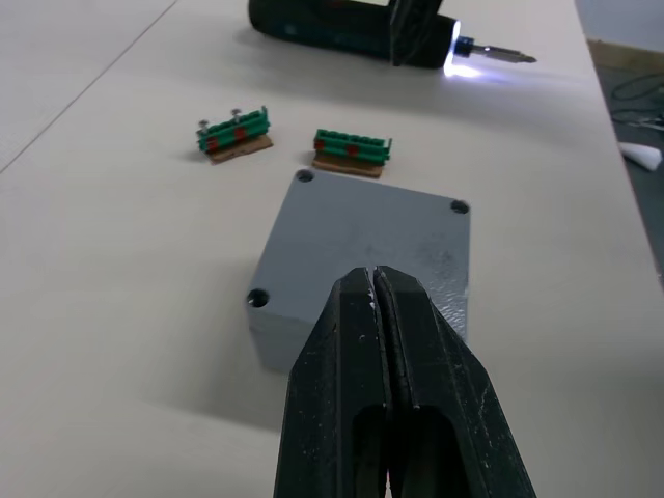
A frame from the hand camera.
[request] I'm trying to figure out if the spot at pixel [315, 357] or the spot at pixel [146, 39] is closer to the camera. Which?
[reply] spot at pixel [315, 357]
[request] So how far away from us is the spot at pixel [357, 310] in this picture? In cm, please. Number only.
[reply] 7.1
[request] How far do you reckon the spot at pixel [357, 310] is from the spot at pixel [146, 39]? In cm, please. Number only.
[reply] 36.6
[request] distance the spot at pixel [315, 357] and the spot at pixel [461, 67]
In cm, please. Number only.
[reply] 33.5
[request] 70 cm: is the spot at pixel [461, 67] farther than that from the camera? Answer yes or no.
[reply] No
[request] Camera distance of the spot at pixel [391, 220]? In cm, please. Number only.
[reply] 16.3
